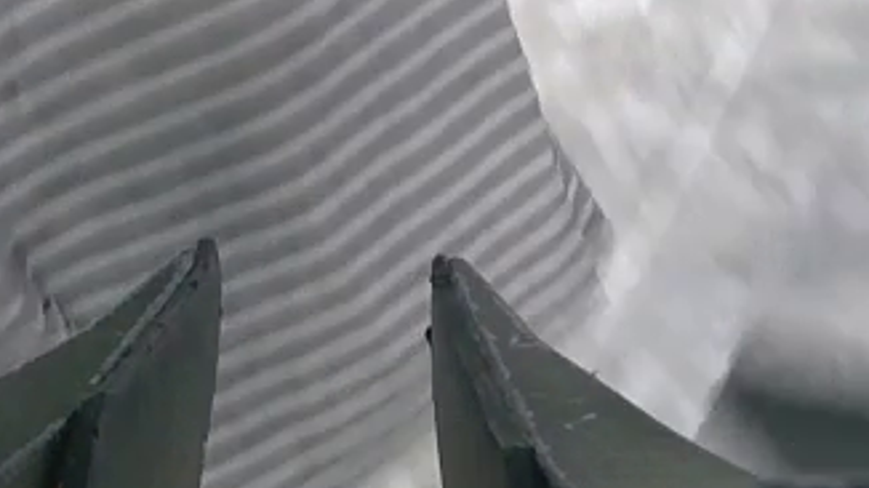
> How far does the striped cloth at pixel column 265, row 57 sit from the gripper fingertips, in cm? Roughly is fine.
approx. 15 centimetres
